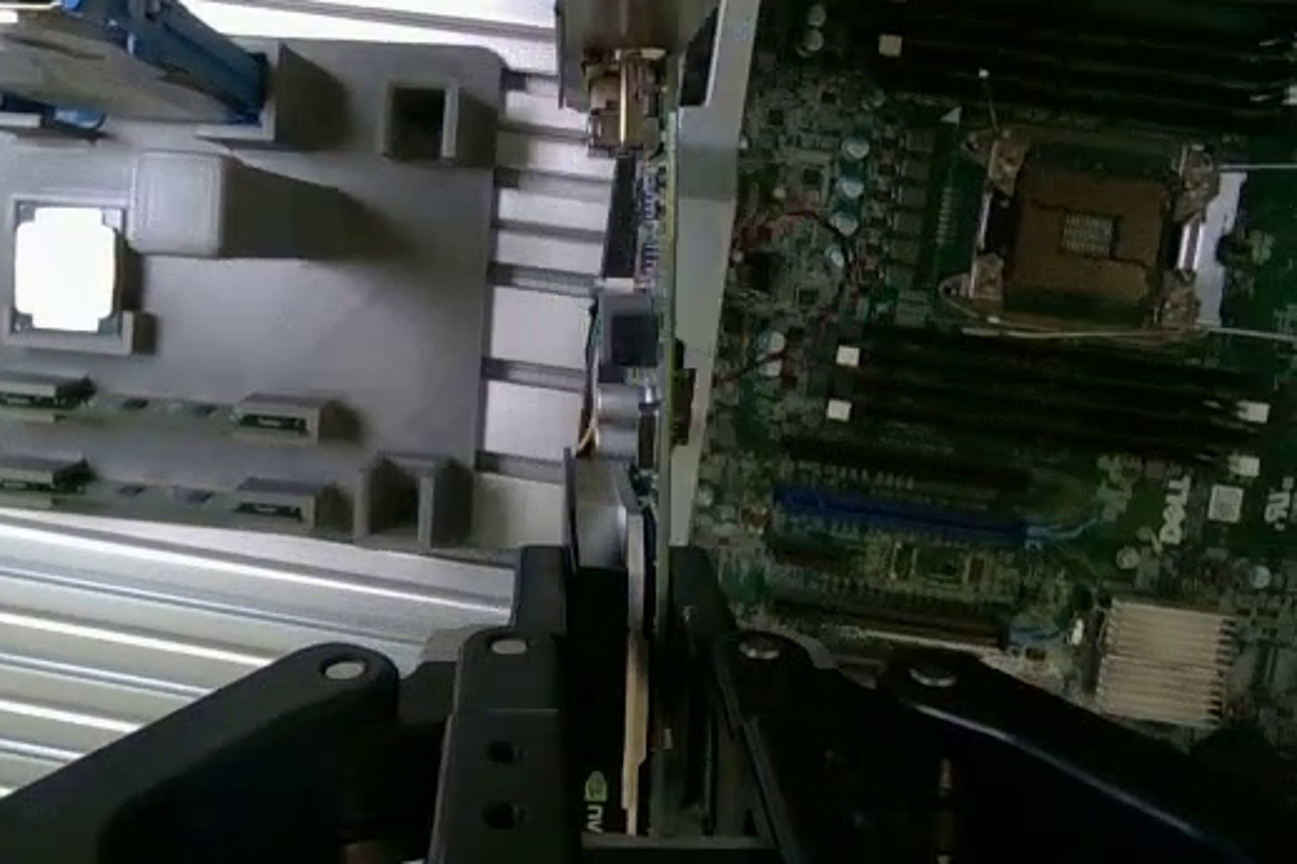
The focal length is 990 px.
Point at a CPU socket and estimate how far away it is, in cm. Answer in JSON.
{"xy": [1085, 231], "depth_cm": 36.9}
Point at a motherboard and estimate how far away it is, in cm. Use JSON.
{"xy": [1025, 432], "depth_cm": 37.5}
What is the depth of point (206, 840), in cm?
8.7
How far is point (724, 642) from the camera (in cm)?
11.5
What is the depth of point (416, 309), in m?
0.410
